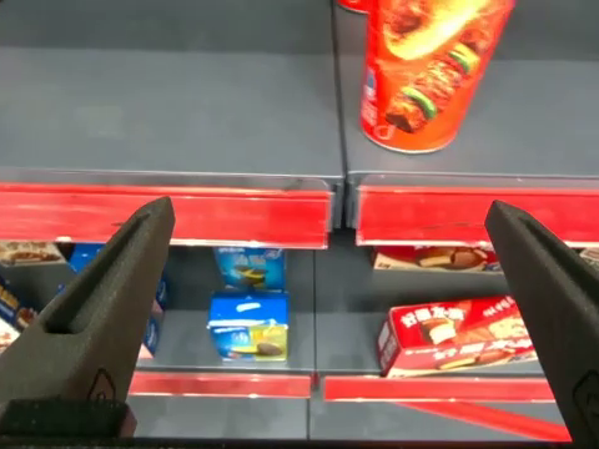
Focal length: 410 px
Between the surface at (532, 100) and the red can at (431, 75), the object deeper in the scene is the surface at (532, 100).
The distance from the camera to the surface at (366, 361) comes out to 59 cm.
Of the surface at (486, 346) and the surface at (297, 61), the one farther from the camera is the surface at (486, 346).
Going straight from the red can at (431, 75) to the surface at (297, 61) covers 14 cm.
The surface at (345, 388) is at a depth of 58 cm.
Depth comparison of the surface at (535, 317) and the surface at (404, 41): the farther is the surface at (404, 41).
